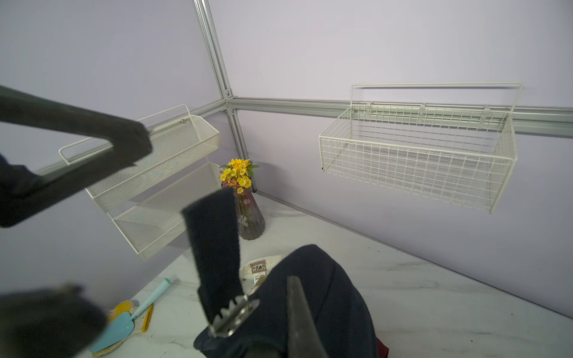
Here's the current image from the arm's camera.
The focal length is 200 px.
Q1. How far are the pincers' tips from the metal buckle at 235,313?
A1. about 0.027 m

